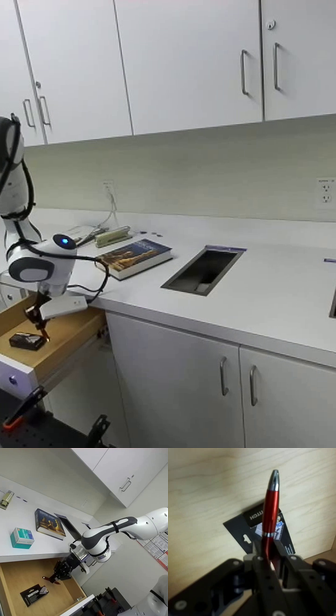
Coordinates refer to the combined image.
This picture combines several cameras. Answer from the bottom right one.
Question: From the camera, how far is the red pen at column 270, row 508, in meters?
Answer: 0.147 meters.

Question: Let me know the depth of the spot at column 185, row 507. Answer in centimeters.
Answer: 19.0 centimeters.

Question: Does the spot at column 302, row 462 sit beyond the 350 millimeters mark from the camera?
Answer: Nope.

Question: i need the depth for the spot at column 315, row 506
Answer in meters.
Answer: 0.260 meters.

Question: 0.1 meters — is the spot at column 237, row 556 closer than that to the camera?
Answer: Nope.

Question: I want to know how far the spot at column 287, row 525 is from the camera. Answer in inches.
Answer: 10.8 inches.

